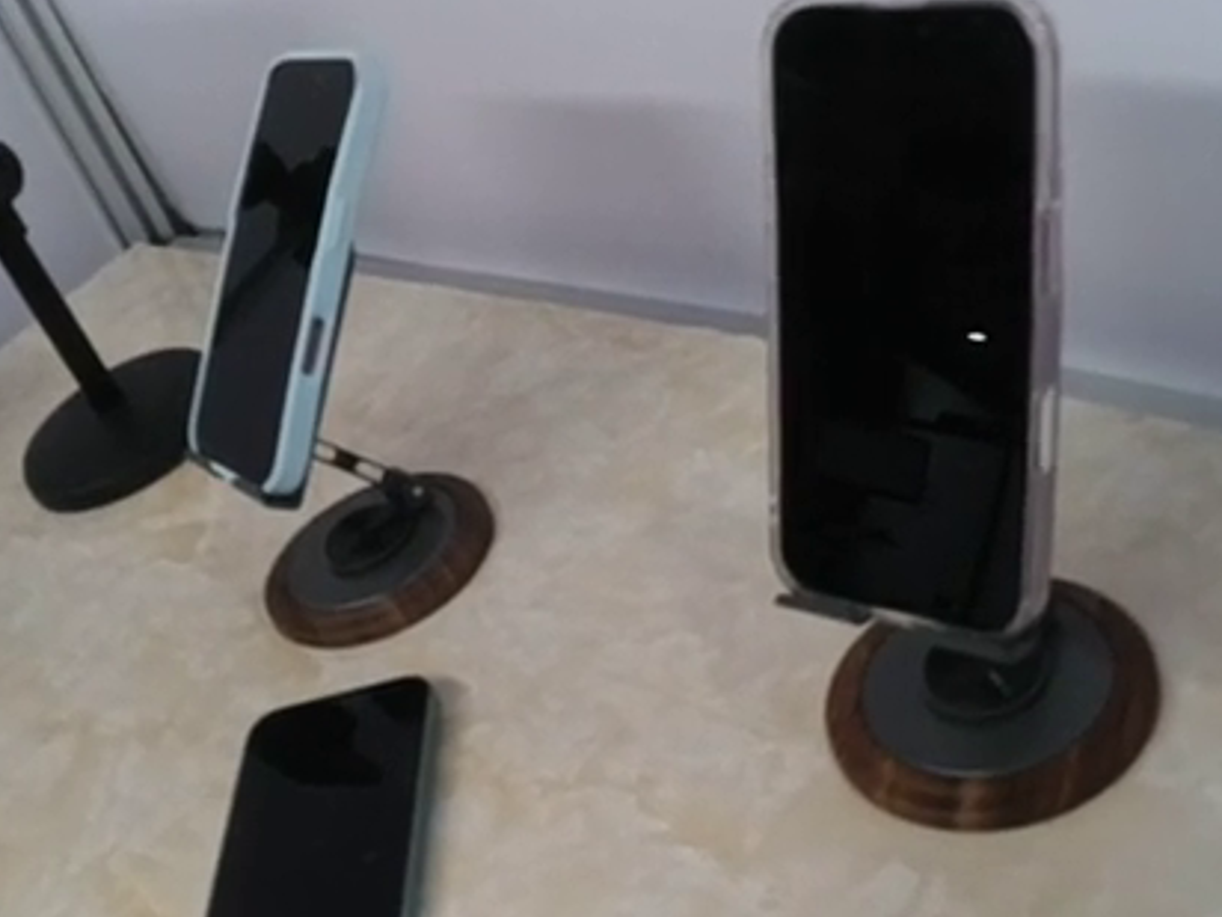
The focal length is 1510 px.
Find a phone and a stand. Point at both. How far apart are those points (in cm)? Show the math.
Phone: at (912, 105), depth ≈ 32.1 cm
Stand: at (956, 731), depth ≈ 40.4 cm
Gap across the image ≈ 14.7 cm
Depth gap = 40.4 − 32.1 = 8.3 cm
Straight-line distance = √(gap across the image² + depth gap²) = √(14.7² + 8.3²) = 16.9 cm
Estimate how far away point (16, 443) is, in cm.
79.2
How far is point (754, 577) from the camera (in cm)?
49.4
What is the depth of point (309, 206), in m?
0.489
